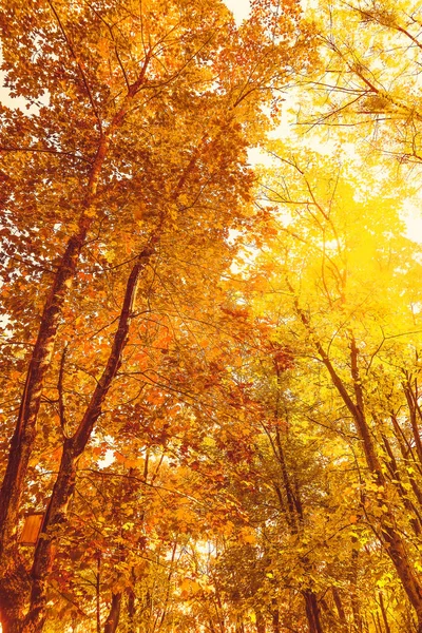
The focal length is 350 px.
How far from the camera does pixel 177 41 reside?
549 cm

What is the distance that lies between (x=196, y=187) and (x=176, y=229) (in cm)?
117

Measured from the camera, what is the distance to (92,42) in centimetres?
529

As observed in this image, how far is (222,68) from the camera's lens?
6.26 meters

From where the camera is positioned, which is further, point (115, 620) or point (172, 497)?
point (115, 620)

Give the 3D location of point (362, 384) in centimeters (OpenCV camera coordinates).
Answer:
(314, 141, 716)

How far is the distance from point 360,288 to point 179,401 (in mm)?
4254

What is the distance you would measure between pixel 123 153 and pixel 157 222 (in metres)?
1.41

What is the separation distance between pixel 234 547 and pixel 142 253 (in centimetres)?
1005

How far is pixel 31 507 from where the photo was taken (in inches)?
178

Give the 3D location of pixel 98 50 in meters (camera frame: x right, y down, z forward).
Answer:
(-1.81, -4.29, 5.56)

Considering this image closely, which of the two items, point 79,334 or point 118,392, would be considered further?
point 118,392

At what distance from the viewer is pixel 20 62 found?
493 cm

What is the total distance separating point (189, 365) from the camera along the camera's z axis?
487cm

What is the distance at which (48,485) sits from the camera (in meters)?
4.93

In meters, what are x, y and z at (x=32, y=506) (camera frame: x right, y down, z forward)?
(-2.49, 2.65, 4.80)

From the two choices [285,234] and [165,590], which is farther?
[165,590]

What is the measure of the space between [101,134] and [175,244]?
1.96 m

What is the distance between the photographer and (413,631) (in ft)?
28.0

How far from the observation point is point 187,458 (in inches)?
181

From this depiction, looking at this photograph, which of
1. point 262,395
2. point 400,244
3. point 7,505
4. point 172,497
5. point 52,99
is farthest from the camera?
point 262,395

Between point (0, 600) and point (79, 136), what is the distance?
5779mm

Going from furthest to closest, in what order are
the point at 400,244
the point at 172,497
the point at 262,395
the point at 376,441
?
the point at 262,395
the point at 400,244
the point at 376,441
the point at 172,497
